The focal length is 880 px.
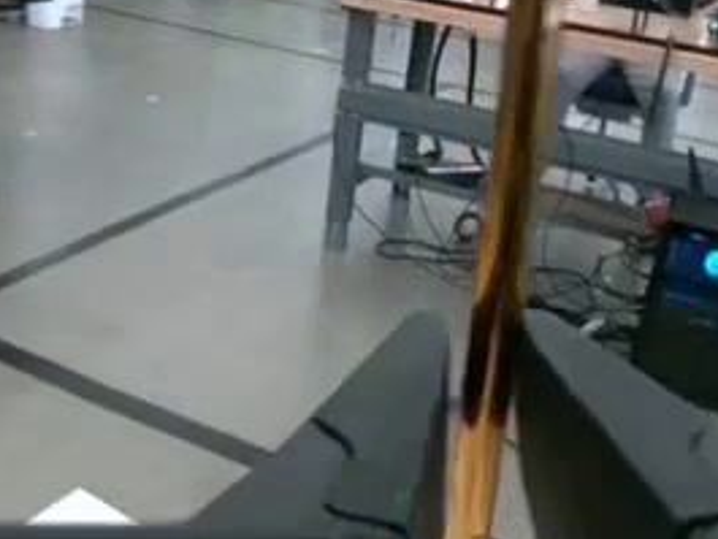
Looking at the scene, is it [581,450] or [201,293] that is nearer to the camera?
[581,450]

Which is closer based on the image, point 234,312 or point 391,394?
point 391,394

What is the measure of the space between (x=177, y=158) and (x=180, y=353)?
1333 mm

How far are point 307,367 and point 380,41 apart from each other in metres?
1.304

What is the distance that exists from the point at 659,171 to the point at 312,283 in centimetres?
102.0

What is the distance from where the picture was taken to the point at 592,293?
2543 millimetres

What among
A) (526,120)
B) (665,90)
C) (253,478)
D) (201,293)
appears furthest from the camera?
(665,90)

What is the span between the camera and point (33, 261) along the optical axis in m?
2.515

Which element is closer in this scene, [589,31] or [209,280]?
[589,31]

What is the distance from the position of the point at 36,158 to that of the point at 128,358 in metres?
1.358

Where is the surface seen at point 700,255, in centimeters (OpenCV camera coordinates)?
(83.0, -3.5, 211.2)

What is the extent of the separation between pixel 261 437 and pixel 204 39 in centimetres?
357.6

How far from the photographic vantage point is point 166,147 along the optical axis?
345.3cm

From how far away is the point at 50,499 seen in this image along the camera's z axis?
1.715 meters

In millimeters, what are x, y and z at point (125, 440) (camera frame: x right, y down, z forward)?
(-485, 352, 1887)

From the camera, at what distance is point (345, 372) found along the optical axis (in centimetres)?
220.4

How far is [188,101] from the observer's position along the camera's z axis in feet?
13.049

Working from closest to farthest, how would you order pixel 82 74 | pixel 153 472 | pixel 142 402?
pixel 153 472 → pixel 142 402 → pixel 82 74

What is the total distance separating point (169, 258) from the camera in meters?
2.626

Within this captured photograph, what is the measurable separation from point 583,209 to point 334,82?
2.212m

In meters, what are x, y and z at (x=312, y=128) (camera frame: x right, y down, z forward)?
(-0.201, -0.627, 3.865)

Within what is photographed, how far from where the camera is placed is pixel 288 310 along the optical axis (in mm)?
2446

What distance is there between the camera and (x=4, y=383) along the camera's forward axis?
6.609 feet
